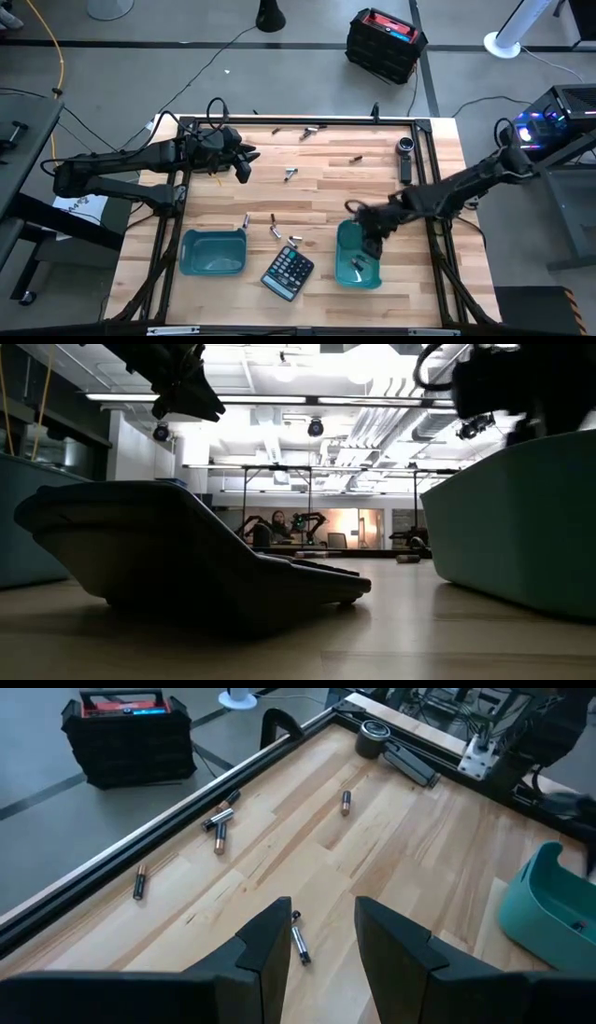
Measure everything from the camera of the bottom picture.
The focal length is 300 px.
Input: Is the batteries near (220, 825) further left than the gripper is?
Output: yes
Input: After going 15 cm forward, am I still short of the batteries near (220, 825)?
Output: yes
